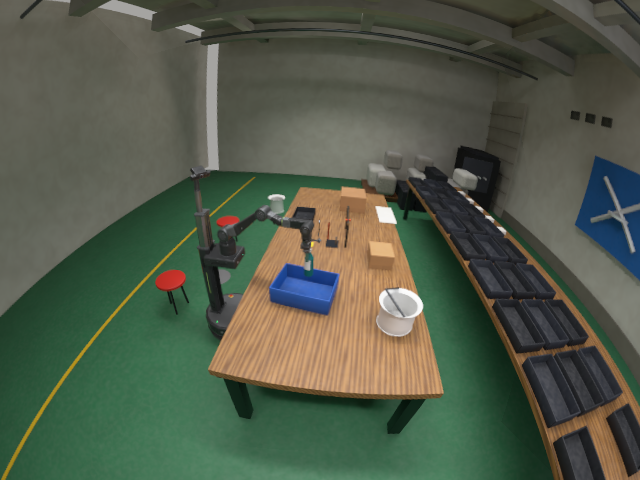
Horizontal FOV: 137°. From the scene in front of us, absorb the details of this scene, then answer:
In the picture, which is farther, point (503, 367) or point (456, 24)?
point (456, 24)

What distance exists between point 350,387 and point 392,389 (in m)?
0.244

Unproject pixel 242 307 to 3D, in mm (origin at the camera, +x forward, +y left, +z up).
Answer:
(1870, 568, -494)

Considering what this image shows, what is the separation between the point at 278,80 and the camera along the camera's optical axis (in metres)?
6.777

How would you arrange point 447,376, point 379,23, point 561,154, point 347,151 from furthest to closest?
1. point 347,151
2. point 379,23
3. point 561,154
4. point 447,376

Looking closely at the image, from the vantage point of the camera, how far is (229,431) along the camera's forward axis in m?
1.645

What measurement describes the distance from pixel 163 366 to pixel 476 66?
31.557 feet

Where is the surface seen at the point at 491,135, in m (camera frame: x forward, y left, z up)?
(6.574, -5.207, 3.173)

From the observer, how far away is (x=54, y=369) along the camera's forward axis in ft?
5.244

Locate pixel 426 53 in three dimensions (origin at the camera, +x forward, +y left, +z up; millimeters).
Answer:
(5943, -3033, 5310)

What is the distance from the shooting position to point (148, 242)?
13.215 ft

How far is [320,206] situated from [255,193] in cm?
318.0

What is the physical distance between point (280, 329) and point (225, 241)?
86.3 cm

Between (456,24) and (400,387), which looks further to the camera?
(456,24)

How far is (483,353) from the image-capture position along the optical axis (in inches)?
94.75

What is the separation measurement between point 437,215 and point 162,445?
396.0 cm

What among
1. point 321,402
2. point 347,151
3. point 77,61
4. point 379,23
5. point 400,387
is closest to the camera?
point 400,387

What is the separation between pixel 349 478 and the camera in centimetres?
137.8

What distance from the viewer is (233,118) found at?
7.407 m

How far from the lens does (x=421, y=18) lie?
10.329ft

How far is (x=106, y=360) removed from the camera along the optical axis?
1.940m

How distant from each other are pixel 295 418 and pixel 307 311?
0.927 metres

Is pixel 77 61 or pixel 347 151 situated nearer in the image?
pixel 77 61
